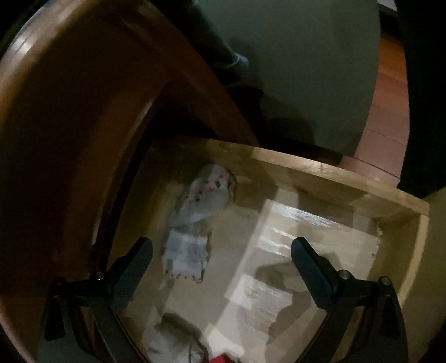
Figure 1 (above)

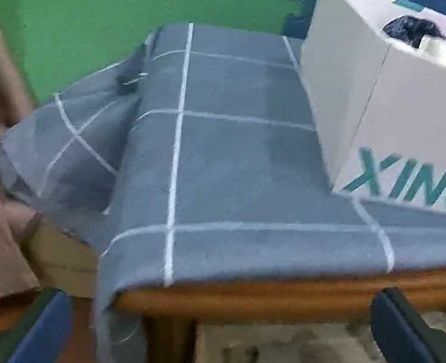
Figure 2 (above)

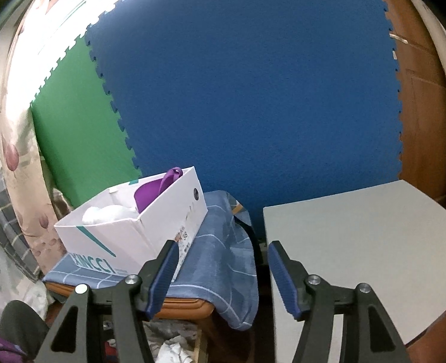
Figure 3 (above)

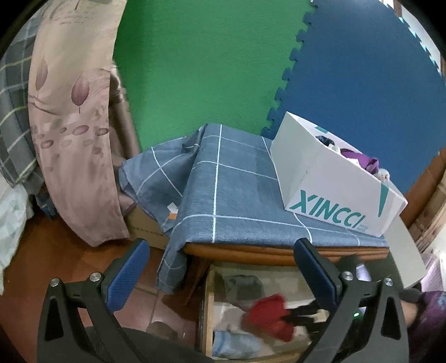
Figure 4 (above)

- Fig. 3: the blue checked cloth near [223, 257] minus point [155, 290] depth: 24.0 cm.
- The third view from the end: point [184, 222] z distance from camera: 20.7 cm.
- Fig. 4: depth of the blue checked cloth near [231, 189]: 24.8 cm.
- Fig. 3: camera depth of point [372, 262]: 19.4 cm.
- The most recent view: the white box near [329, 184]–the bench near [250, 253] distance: 14.6 cm.
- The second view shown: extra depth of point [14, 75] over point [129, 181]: 29.1 cm.
